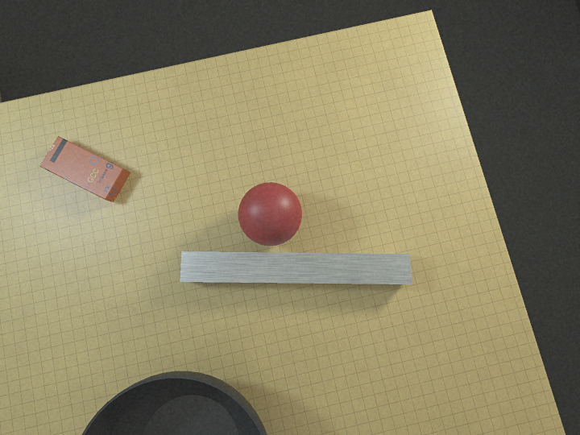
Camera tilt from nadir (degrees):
7°
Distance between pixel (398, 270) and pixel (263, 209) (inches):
5 inches
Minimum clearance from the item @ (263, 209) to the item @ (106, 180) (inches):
5 inches
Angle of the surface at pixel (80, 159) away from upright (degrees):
90°
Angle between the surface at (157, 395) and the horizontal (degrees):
39°
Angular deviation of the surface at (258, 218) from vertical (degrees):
67°
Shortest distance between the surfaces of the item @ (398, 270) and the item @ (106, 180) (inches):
3 inches
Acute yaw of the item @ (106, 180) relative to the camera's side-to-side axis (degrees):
26°
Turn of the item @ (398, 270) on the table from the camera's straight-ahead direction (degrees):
89°
